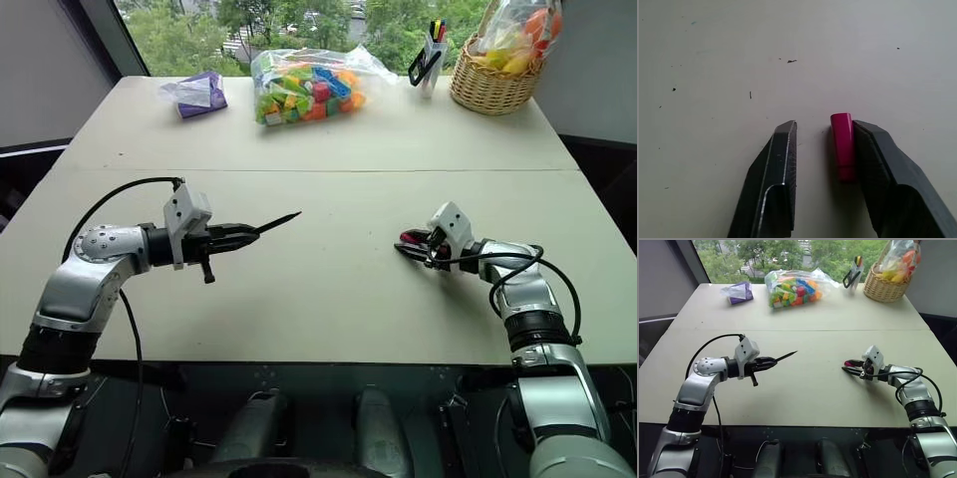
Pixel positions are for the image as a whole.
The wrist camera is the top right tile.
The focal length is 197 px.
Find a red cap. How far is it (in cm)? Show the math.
Position in the image: (842, 145)
Opposite edges: (840, 113), (849, 182)
Size in pixels = sqrt((849 - 840)^2 + (182 - 113)^2) = 70 px
Physical size: about 3.1 cm
Distance = focal length * physical size / size in pixels = 197 * 3.1 / 70 = 8.7 cm
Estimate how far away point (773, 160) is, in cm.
6.7
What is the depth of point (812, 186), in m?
0.09
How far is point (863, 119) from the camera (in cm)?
10.7
